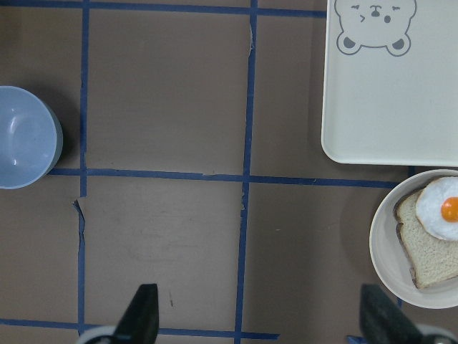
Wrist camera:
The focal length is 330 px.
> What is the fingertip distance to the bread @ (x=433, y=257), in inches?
My estimate: 16.6 inches.
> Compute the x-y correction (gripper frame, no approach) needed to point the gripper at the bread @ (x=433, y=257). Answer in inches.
The gripper should go 10.8 inches to the right and 3.8 inches down.
